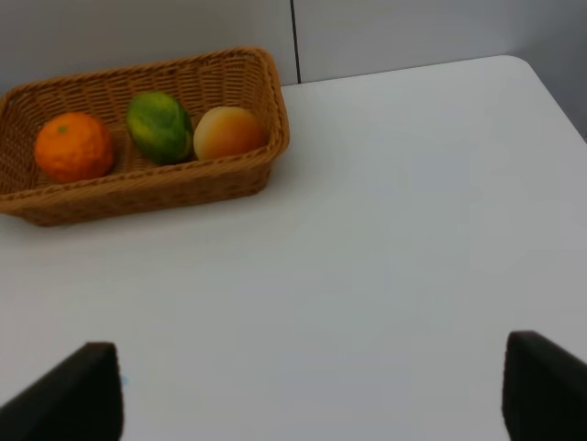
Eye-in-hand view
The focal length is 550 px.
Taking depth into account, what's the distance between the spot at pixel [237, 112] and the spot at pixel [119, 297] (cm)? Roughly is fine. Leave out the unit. 20
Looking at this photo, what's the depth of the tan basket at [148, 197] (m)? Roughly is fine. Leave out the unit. 0.53
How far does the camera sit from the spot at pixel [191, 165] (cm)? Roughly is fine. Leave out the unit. 50
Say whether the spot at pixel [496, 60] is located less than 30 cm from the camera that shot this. nope
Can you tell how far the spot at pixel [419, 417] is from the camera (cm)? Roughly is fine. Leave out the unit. 39
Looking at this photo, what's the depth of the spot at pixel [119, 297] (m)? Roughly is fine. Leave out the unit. 0.49
